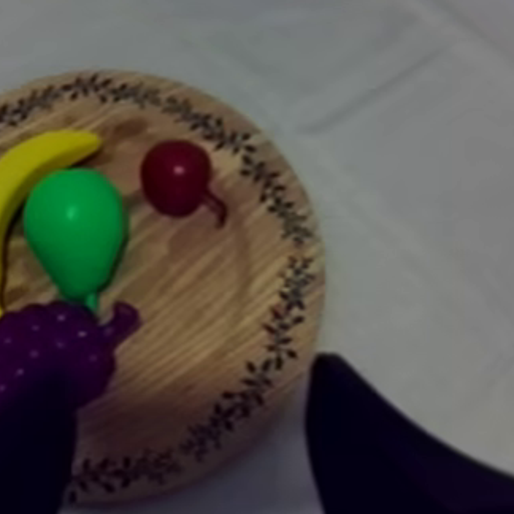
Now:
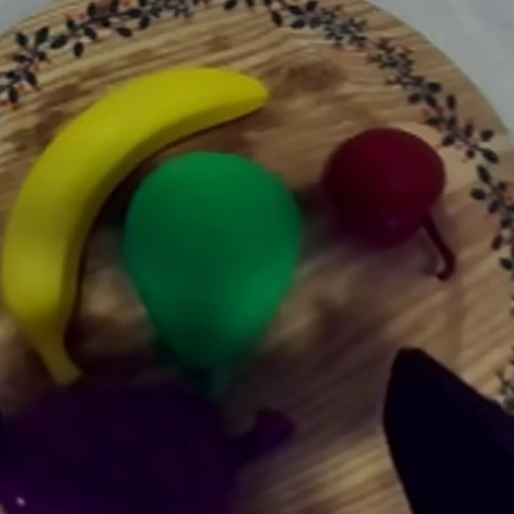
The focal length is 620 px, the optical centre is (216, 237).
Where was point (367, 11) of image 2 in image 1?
[158, 82]
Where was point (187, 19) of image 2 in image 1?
[49, 109]
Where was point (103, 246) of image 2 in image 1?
[16, 247]
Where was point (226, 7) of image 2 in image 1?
[71, 98]
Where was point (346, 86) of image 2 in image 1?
[151, 129]
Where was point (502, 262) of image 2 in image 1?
[268, 208]
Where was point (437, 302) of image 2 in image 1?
[229, 241]
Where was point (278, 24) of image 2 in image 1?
[104, 102]
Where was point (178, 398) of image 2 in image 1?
[67, 307]
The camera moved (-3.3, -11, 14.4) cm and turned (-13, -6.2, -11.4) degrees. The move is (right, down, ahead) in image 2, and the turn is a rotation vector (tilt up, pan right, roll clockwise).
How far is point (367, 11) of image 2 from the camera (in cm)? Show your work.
Same point in image 1: (158, 82)
Lens distortion: too large to triangulate
Depth by eye ≈ 27.1 cm
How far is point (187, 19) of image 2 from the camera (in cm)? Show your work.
Same point in image 1: (49, 109)
Lens distortion: too large to triangulate
Depth by eye ≈ 27.0 cm
